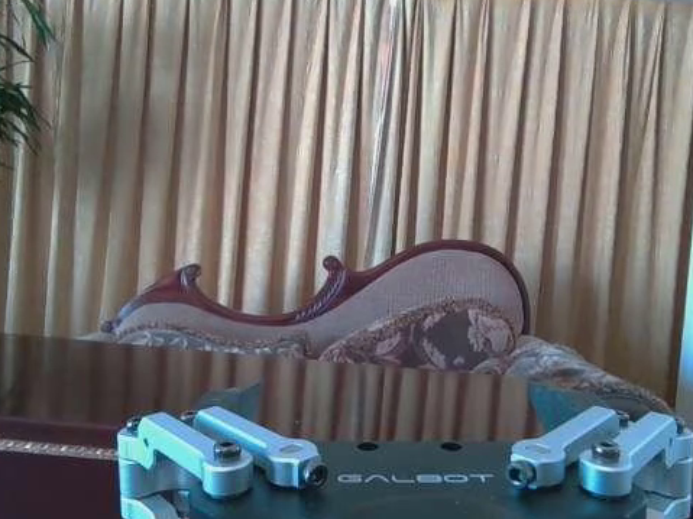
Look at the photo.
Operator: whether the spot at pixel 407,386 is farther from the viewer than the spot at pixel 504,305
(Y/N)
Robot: N
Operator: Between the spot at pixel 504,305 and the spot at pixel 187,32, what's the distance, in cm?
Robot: 201 centimetres
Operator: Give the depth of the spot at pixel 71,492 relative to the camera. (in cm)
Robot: 69 centimetres
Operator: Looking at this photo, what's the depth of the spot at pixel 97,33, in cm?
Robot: 283 centimetres
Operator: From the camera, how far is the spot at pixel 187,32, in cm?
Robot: 282 centimetres
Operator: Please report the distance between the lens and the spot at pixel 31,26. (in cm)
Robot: 283 centimetres
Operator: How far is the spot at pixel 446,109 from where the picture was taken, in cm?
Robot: 284 centimetres
